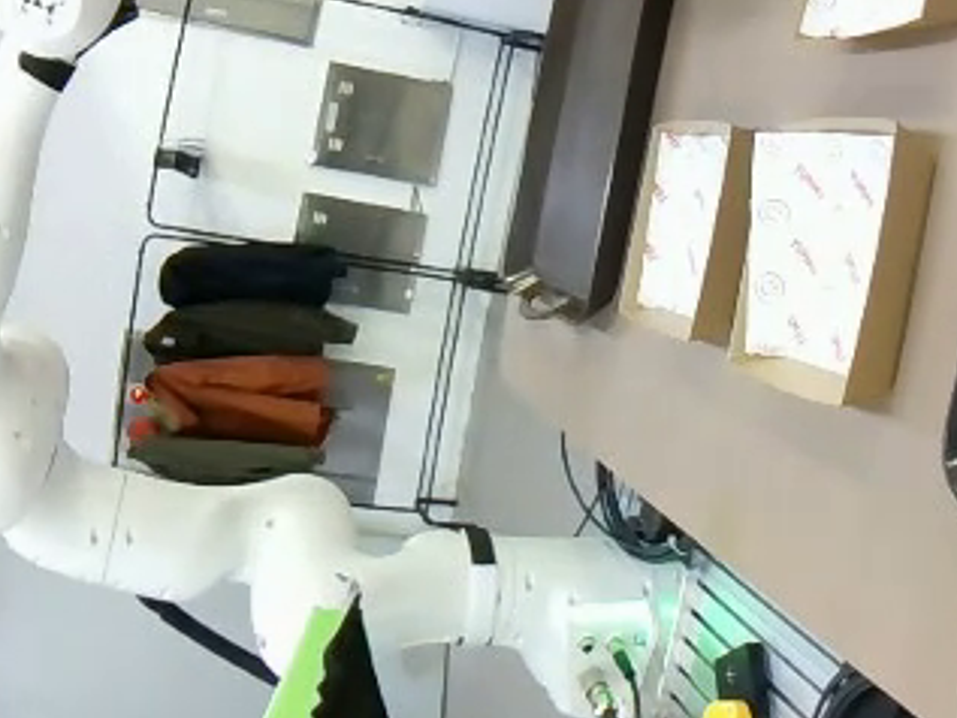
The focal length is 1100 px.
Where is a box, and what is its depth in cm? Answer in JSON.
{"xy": [880, 297], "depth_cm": 53.3}
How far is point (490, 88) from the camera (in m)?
4.156
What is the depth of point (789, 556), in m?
0.606
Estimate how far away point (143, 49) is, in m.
3.637
